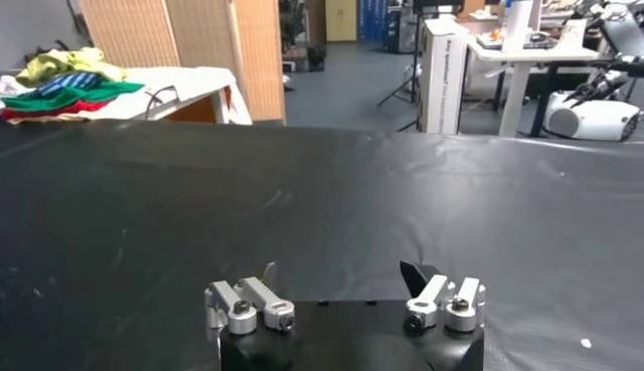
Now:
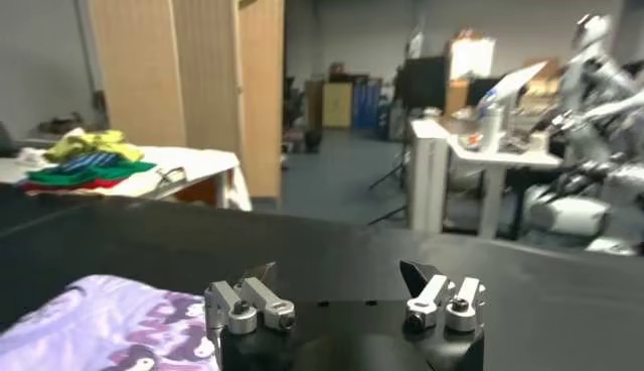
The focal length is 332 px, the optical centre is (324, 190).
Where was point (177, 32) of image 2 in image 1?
out of view
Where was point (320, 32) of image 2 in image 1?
out of view
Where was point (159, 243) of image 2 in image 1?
[149, 162]
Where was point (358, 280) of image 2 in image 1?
[369, 187]
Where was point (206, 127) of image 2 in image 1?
[199, 45]
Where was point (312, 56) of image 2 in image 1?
out of view
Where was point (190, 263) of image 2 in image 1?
[183, 180]
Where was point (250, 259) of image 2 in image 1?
[248, 172]
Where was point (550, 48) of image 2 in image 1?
out of view
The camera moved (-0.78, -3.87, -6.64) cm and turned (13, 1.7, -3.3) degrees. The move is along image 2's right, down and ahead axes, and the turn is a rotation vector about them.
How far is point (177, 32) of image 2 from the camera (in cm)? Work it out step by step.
Same point in image 1: out of view, so can't triangulate
Depth by eye ≈ 228.5 cm
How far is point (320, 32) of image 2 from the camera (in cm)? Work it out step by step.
Same point in image 1: out of view, so can't triangulate
Depth by eye ≈ 690.5 cm
